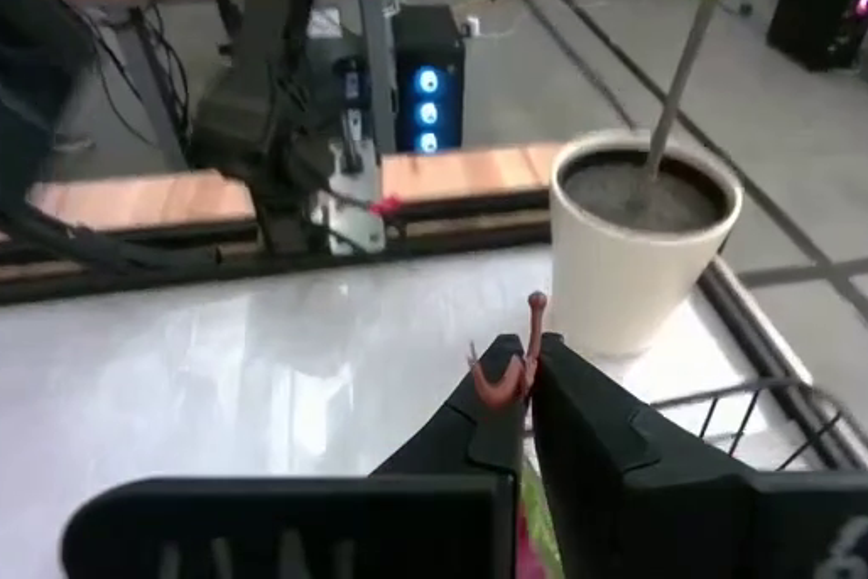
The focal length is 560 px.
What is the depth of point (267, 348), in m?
0.44
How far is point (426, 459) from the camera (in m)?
0.06
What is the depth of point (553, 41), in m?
3.02
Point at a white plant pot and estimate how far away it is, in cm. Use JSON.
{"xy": [625, 272], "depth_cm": 35.7}
